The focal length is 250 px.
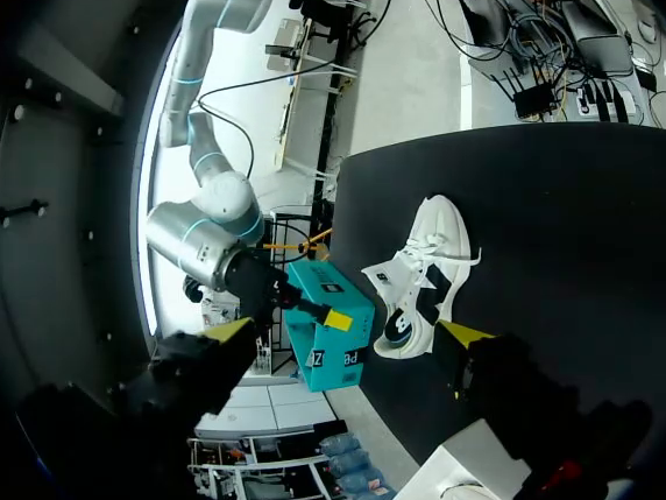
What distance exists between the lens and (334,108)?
312.6 centimetres

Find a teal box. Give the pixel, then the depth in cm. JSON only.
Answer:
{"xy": [330, 339], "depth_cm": 59.2}

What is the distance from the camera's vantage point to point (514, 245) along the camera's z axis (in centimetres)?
27.4

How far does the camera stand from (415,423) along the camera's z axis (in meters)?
0.427

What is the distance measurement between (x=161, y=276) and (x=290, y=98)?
2.922 m

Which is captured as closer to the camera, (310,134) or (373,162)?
(373,162)

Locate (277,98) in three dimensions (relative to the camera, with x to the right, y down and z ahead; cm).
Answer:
(-77.0, -203.7, 281.1)

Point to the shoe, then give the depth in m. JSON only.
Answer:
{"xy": [424, 274], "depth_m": 0.340}

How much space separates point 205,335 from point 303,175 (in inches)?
132.78

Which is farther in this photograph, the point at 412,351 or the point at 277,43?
the point at 277,43

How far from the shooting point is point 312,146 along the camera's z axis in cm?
323.2

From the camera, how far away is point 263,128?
2875mm

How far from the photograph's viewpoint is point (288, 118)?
8.058 ft

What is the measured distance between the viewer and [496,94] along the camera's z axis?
841 mm

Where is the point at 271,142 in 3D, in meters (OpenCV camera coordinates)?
(-0.822, -1.410, 2.966)

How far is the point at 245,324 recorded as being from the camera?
4.00 inches

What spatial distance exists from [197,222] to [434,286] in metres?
0.381

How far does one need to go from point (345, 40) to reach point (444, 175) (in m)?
3.642

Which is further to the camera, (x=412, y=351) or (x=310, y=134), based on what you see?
(x=310, y=134)
